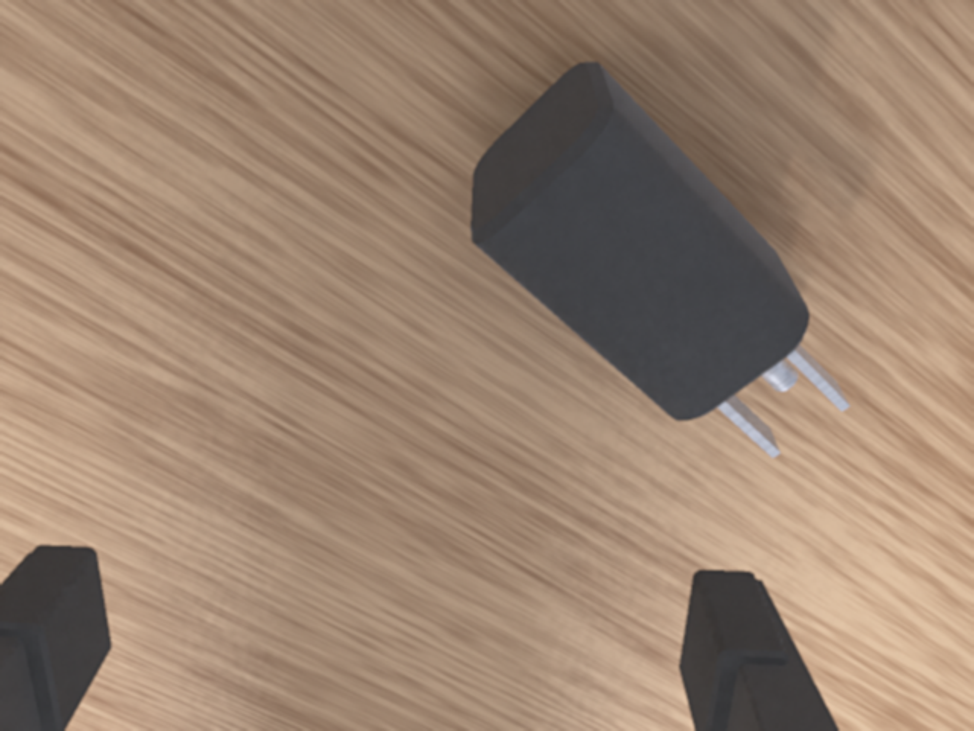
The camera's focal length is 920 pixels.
For alignment with the plug, how should the TCP move sideways and vertically in the tool frame, in centimeters? -> right: 3.1cm / up: 4.1cm
how far do my fingers have to go to hit the spot at pixel (152, 611), each way
Use centimeters. -> left: 6.1cm / down: 5.4cm / forward: 6.6cm
How far the fingers are from the spot at pixel (22, 150), in centimeters? -> approx. 9.1cm
